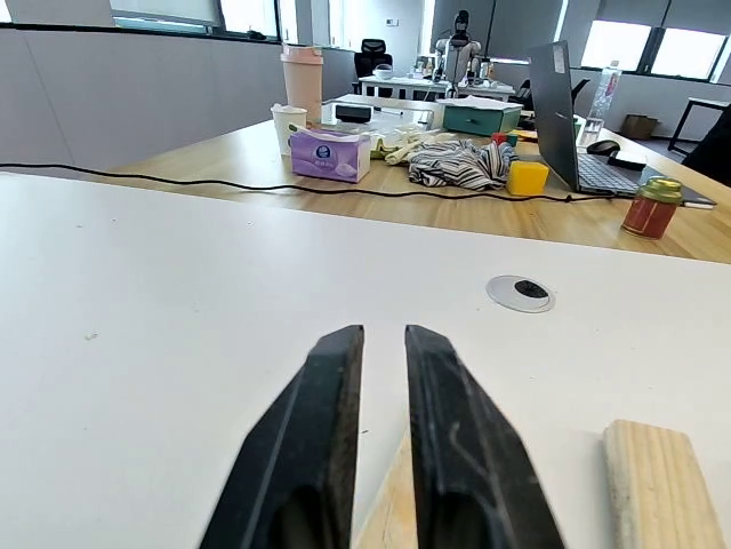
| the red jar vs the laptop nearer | The red jar. |
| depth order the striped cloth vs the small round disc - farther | The striped cloth. |
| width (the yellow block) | 0.063 m. |
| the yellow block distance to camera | 0.596 m. |
